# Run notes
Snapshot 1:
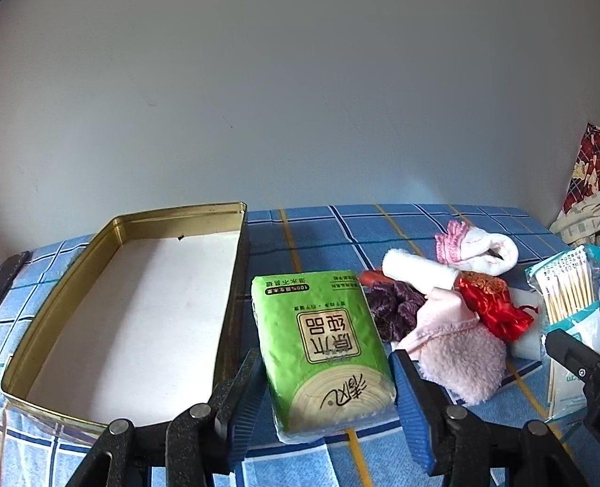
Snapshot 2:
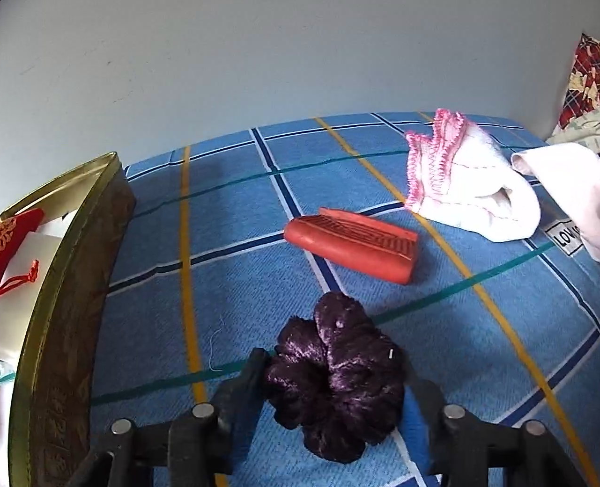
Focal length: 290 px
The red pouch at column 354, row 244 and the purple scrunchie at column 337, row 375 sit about 3.1 inches from each other.
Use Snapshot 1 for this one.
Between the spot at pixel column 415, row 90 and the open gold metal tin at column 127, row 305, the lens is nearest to the open gold metal tin at column 127, row 305.
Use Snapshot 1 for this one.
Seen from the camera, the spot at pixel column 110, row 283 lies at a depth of 11.1 inches.
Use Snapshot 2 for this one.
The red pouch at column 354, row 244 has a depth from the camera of 6.0 inches.
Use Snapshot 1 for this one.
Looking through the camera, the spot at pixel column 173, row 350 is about 8.2 inches away.
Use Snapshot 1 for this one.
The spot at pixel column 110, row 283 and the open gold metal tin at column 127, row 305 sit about 2.2 inches from each other.
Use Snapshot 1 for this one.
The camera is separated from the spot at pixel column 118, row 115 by 13.1 inches.
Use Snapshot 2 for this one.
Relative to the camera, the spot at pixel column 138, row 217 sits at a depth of 8.5 inches.
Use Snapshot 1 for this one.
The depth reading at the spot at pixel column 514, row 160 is 18.9 inches.
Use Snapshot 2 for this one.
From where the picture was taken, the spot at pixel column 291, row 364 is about 3.7 inches away.
